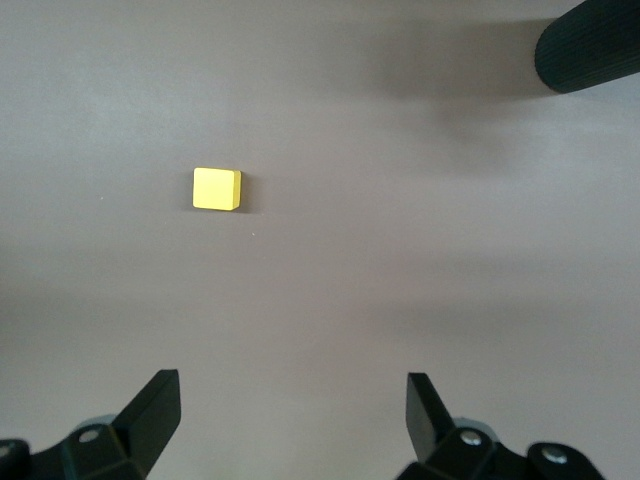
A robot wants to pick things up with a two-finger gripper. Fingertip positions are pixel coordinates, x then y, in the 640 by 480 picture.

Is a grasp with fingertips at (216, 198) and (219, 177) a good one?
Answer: No

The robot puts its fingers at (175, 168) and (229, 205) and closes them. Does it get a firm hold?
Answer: No

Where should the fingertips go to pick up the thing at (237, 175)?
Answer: [[186, 184], [254, 188]]

